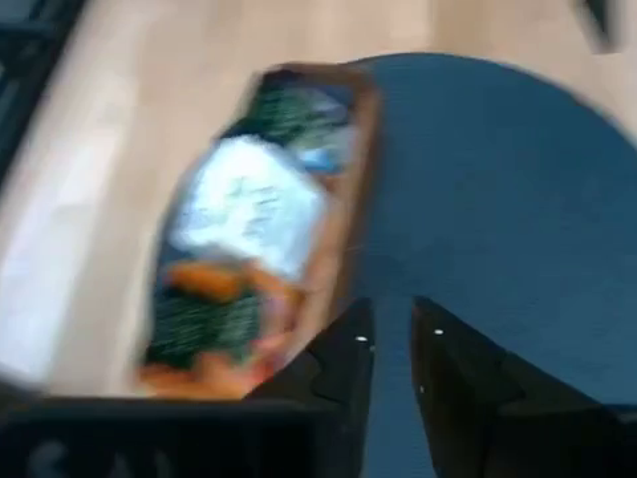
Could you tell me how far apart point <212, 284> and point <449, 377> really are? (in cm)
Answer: ~17.6 centimetres
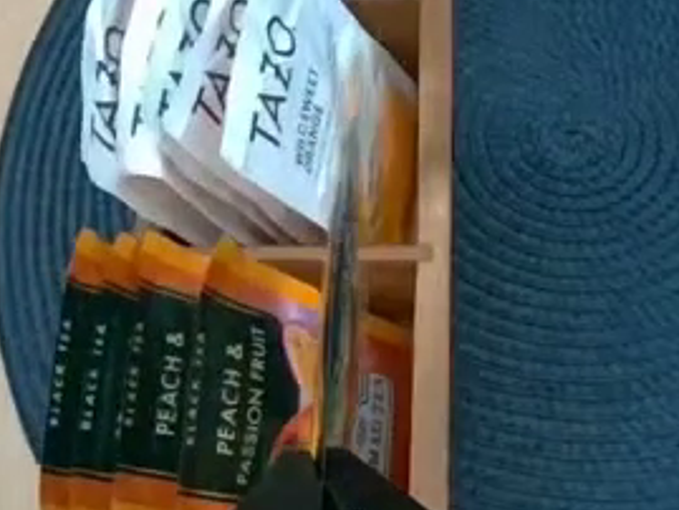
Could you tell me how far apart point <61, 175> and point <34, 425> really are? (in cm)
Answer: ~8.7 centimetres
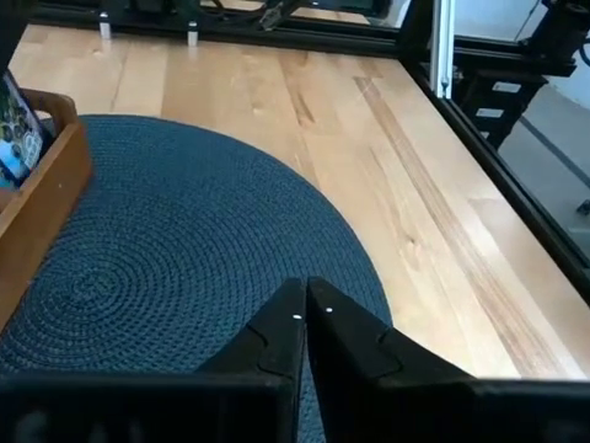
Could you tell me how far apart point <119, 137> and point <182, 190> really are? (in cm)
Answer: ~8.7 centimetres
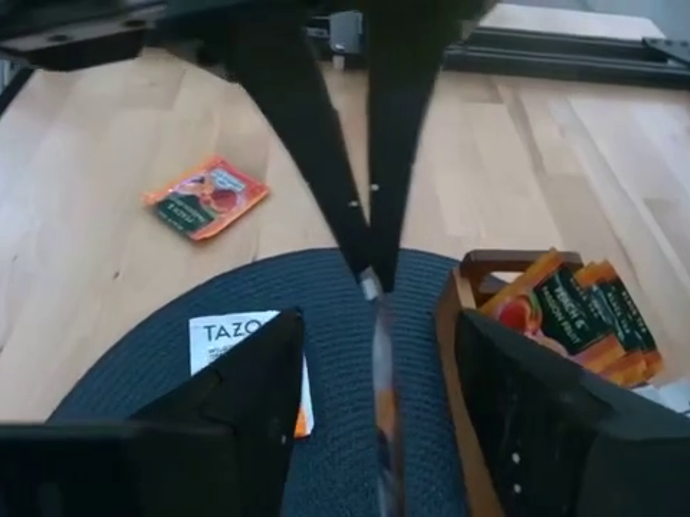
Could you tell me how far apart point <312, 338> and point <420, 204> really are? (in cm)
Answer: ~15.2 centimetres
